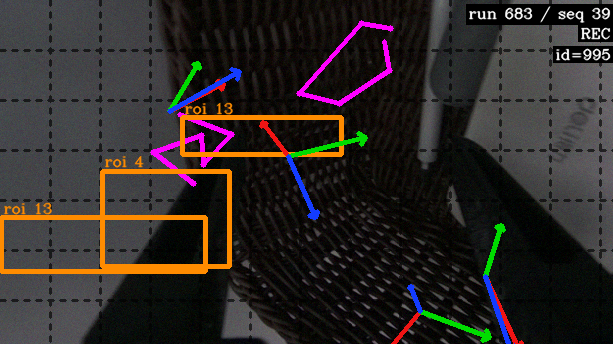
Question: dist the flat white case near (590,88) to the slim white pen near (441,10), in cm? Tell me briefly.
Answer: I'd say 6.2 centimeters.

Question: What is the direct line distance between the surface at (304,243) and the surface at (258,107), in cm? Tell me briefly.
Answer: That's roughly 8.2 centimeters.

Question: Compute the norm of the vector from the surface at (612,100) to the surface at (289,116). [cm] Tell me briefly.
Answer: My estimate is 12.2 centimeters.

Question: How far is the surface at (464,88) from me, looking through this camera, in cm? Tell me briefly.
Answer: Maybe 13.6 centimeters.

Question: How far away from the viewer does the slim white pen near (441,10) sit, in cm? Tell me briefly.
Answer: 14.7 centimeters, roughly.

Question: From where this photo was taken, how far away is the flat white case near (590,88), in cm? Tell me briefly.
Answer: Depth: 10.6 centimeters.

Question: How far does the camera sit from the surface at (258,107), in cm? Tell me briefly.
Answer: Maybe 17.2 centimeters.

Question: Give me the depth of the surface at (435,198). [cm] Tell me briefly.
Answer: Somewhere near 20.7 centimeters.

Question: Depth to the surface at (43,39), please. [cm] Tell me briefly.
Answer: I'd estimate 17.9 centimeters.

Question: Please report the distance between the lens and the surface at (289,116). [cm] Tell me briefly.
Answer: That's 18.5 centimeters.

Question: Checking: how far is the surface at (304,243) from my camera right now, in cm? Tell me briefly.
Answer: Around 21.6 centimeters.

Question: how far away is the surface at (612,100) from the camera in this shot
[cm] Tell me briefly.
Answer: 10.4 centimeters, roughly.

